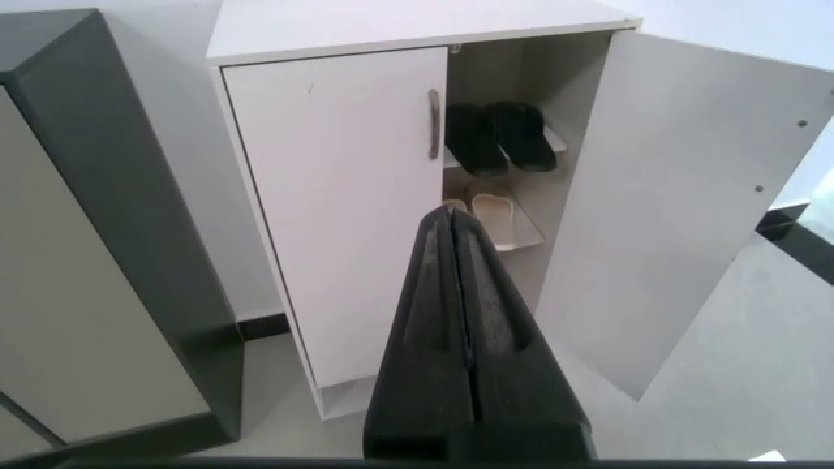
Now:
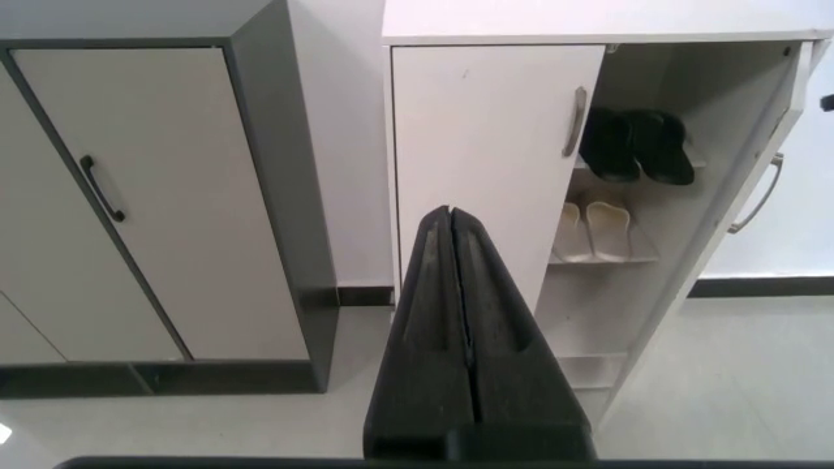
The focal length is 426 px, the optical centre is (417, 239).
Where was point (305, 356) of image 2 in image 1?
[204, 407]
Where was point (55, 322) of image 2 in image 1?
out of view
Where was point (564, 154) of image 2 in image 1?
[431, 156]
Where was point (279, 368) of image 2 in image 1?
[178, 426]
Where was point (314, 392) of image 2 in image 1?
[225, 443]
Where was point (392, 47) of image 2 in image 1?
[222, 68]
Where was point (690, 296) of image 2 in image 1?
hidden
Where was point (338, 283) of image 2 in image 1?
[237, 318]
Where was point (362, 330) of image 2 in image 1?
[273, 362]
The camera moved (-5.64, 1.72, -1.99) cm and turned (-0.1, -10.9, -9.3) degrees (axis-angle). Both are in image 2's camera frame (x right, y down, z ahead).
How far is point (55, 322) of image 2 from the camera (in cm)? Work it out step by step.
Match in image 1: out of view, so can't triangulate
Estimated depth ~ 77.9 cm
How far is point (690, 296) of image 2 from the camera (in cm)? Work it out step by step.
Match in image 1: hidden, so can't triangulate
Estimated depth ~ 116.6 cm
